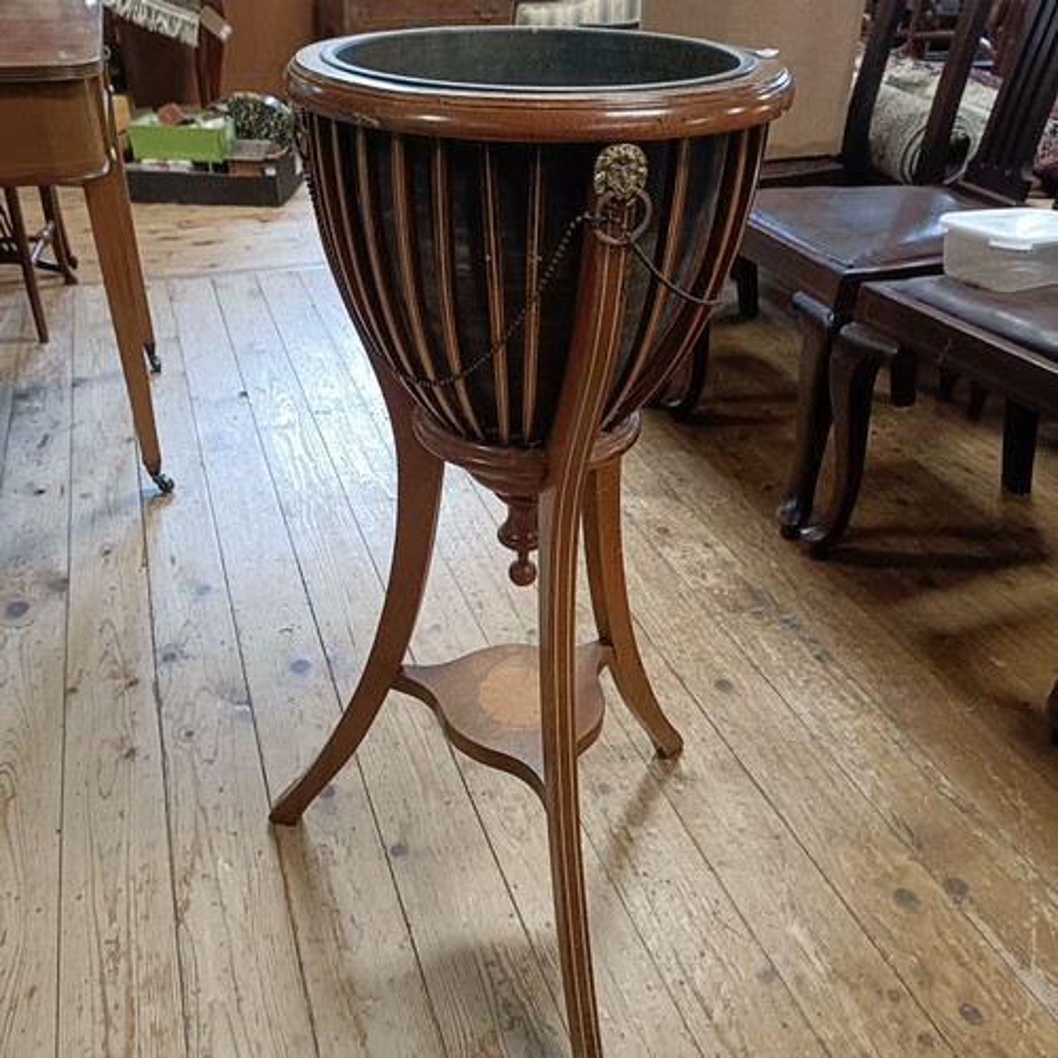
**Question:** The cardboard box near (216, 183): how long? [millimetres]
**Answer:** around 454 mm

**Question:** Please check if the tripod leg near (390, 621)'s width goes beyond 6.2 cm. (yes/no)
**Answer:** no

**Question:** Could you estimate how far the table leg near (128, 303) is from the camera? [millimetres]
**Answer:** around 2874 mm

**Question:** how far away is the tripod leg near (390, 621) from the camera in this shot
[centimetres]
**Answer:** around 228.1 cm

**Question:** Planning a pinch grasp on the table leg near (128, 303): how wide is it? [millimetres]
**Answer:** around 58 mm

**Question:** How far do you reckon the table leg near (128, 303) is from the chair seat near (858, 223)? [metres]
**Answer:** around 1.276 m

